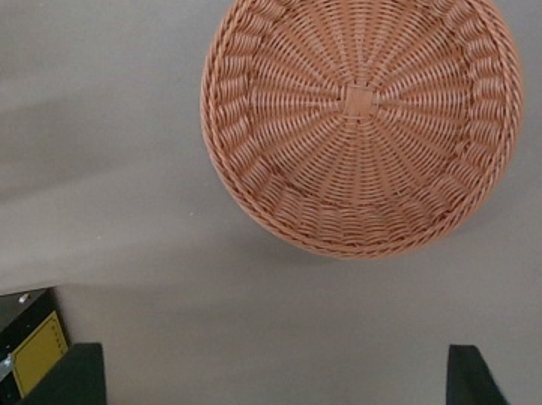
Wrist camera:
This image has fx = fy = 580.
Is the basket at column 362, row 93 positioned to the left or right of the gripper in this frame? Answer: Right.
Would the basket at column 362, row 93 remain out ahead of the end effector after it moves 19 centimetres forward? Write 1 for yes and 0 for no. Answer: 1
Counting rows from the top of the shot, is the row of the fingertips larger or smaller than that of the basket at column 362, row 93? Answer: Larger.
